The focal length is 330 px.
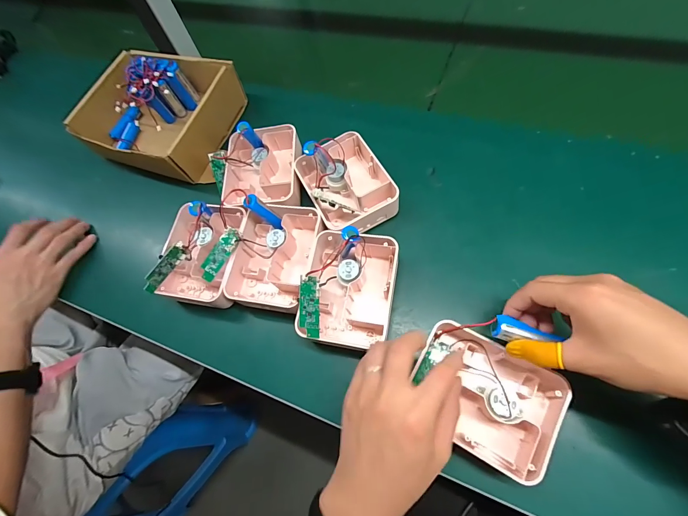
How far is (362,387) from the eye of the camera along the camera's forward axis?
27.6 centimetres

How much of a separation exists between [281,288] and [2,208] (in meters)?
0.627

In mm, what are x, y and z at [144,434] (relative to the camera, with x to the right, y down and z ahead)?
(-342, 304, 564)

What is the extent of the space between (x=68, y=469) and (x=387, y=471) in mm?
521

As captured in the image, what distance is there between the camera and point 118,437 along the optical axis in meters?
0.532

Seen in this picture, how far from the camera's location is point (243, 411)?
972 millimetres

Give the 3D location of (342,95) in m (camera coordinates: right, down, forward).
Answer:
(-0.002, -0.265, 0.534)

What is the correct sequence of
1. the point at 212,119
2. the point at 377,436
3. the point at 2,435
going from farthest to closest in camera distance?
1. the point at 212,119
2. the point at 2,435
3. the point at 377,436

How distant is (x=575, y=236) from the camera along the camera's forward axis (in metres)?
0.390

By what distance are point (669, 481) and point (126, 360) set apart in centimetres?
70.2

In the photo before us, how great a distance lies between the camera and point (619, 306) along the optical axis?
0.767 ft

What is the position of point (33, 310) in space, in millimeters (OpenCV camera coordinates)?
(-402, 68, 425)

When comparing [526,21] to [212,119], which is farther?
[526,21]

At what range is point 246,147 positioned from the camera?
48.9 centimetres

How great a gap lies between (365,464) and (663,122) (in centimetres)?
55.2

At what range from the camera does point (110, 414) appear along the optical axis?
0.526m

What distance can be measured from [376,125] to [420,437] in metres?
0.408

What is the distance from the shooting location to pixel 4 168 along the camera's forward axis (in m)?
0.647

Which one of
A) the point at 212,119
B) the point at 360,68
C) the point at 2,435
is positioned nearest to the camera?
the point at 2,435

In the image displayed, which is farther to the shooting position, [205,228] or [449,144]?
[449,144]

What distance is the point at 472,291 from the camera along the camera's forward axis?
0.385 metres

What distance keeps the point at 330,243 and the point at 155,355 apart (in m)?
0.384

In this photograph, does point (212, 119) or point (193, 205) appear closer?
point (193, 205)
